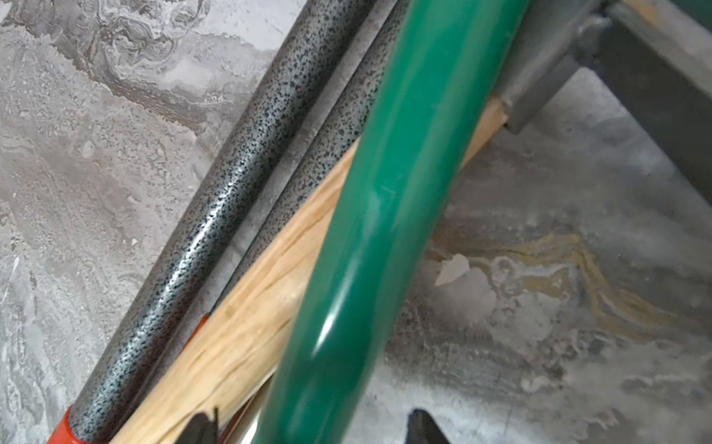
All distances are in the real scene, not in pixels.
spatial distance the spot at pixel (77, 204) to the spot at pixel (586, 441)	26 cm
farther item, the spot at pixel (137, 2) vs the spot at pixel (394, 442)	the spot at pixel (137, 2)
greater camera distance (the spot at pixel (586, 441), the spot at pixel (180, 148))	the spot at pixel (180, 148)
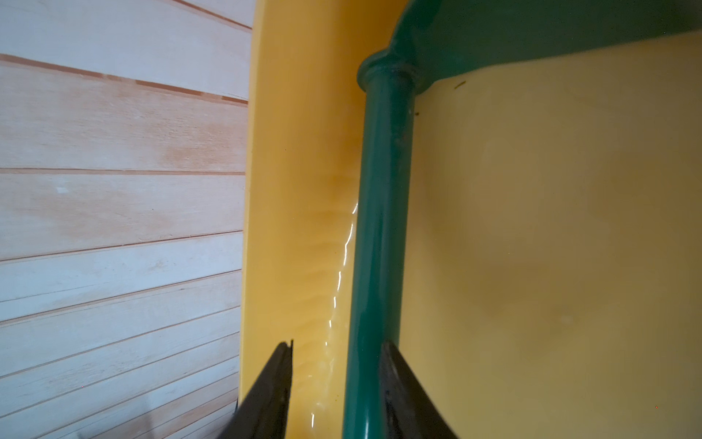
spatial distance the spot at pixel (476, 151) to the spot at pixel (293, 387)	21 cm
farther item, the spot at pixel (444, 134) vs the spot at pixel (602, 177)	the spot at pixel (444, 134)
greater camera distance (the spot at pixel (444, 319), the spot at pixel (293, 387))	the spot at pixel (293, 387)
